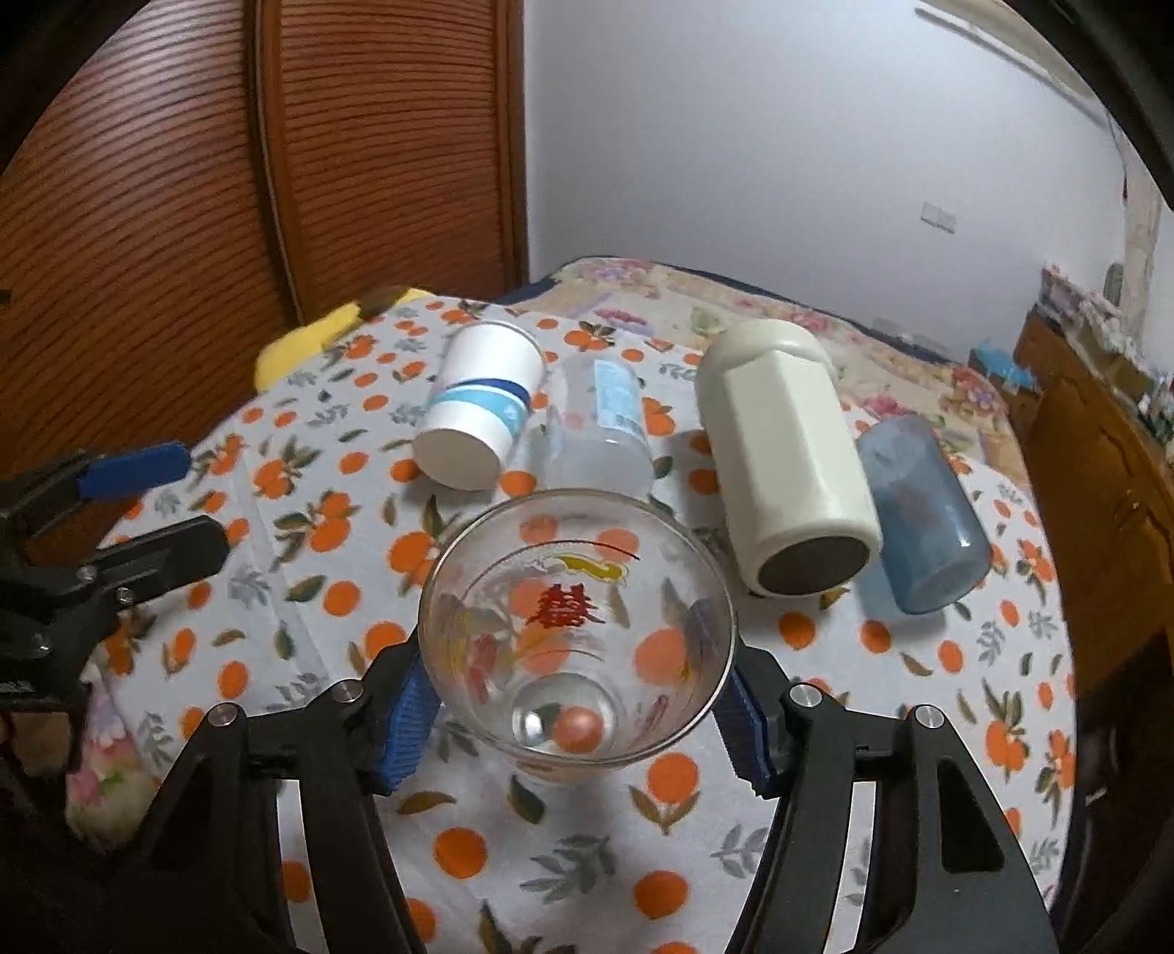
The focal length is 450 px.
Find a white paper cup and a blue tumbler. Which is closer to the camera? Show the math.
White paper cup: pixel (495, 369), depth ≈ 24.3 cm
Blue tumbler: pixel (935, 551), depth ≈ 16.7 cm
Compare the depths: 16.7 < 24.3
Closer: blue tumbler
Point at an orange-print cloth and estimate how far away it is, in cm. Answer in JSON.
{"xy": [637, 859], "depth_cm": 12.5}
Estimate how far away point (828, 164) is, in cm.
131.4
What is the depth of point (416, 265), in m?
0.922
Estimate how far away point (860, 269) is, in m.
1.555
